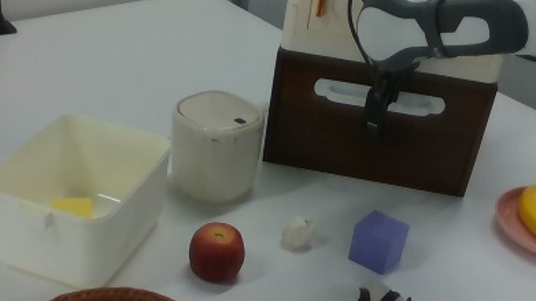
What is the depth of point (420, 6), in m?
0.922
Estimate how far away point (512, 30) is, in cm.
82.6
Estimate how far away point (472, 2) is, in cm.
85.6
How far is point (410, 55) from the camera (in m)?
0.964
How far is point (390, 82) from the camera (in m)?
1.194
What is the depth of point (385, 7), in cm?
96.8
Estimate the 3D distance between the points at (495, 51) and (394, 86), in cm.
36.7
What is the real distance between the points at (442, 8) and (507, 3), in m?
0.082
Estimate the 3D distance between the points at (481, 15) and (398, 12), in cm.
12.4
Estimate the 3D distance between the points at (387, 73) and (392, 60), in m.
0.195
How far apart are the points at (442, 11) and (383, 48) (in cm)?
10.5
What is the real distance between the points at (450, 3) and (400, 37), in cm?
8.3
